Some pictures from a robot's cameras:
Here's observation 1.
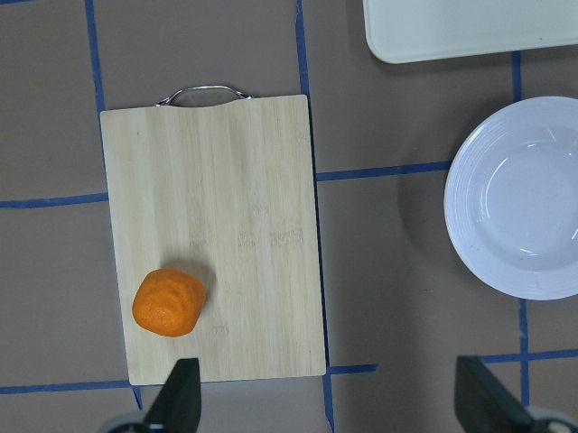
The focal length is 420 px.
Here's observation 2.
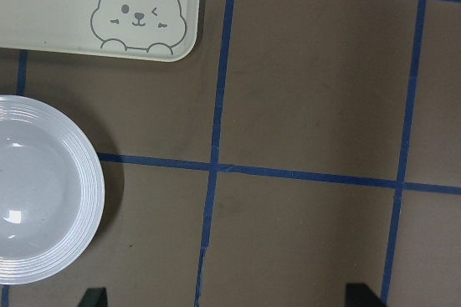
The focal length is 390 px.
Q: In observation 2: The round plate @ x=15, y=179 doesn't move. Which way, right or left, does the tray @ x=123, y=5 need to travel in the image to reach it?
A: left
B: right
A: A
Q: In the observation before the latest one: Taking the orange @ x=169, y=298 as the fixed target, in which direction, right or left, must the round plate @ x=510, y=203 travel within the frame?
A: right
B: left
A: B
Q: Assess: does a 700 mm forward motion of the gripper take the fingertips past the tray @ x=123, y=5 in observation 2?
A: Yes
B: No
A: A
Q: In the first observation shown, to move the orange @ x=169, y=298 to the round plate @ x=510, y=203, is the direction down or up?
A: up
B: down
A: A
